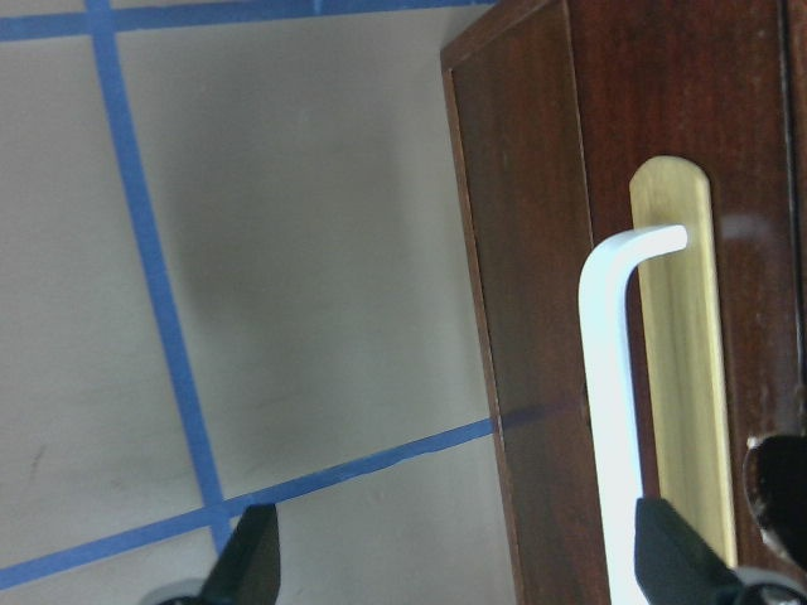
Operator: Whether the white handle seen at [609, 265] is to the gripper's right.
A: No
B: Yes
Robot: B
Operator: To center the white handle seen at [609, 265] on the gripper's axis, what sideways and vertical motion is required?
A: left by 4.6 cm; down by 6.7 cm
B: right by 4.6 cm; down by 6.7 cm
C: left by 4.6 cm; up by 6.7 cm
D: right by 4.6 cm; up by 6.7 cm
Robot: D
